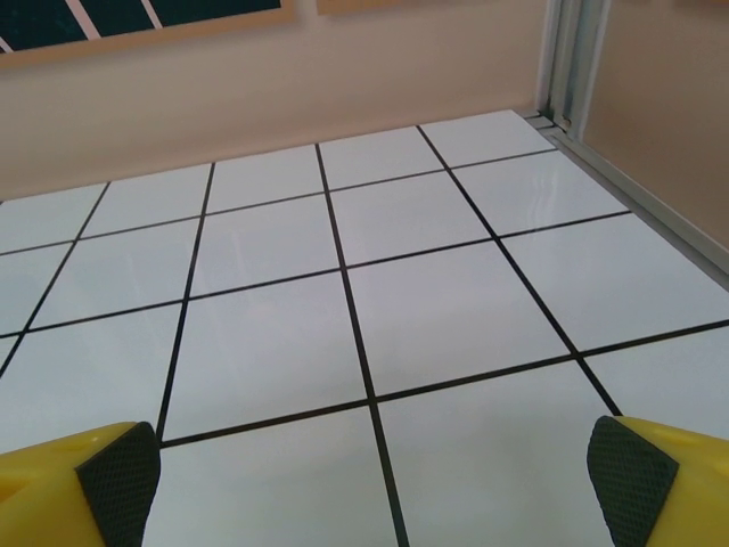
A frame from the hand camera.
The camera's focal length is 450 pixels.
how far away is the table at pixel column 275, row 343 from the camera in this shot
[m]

0.245 m

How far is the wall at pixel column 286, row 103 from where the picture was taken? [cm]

43.8 cm

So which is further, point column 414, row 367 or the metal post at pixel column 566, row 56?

the metal post at pixel column 566, row 56

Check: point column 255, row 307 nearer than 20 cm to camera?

no

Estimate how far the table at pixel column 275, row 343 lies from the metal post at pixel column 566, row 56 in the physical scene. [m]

0.396 m

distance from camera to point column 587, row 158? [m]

0.360 m

